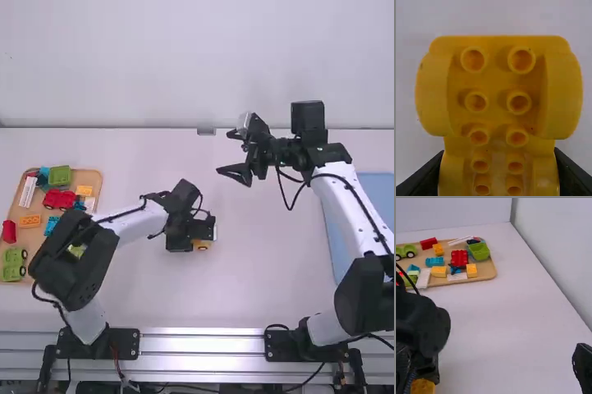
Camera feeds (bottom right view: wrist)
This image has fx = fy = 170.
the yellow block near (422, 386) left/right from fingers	0.126 m to the left
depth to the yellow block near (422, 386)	0.306 m
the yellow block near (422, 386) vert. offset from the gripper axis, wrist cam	0.216 m down
